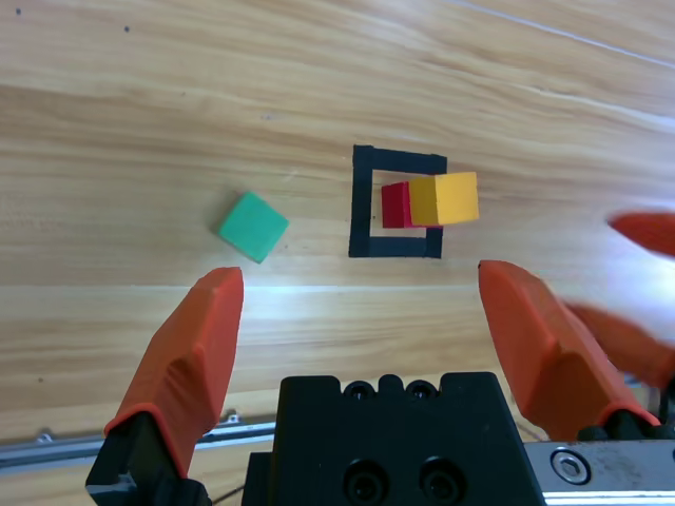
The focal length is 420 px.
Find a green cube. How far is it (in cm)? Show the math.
Pixel: (254, 227)
Endpoints: (231, 211), (275, 243)
Size in the image = √((275 - 231)² + (243 - 211)²) = 54 px
True size ≈ 4.1 cm
Depth = focal length · true size / size in the image = 420 · 4.1 / 54 = 31.9 cm
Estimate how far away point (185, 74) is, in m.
0.326
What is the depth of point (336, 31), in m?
0.368
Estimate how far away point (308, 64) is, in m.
0.361
